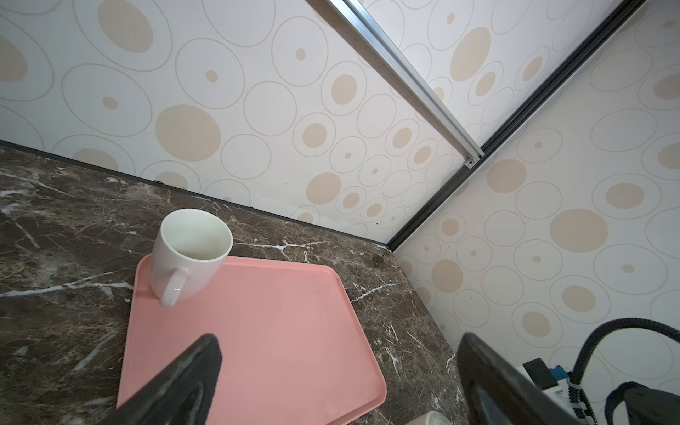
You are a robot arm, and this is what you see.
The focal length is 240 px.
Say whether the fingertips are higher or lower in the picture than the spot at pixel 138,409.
higher
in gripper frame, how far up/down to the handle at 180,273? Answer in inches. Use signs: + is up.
-3.3
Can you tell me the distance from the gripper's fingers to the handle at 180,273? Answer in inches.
9.3
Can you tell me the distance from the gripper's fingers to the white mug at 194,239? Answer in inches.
12.2
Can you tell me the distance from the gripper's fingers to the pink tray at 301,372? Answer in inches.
12.8
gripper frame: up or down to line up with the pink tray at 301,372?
down
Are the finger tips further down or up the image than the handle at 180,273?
down
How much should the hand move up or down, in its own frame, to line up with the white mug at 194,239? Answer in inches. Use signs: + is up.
-3.7
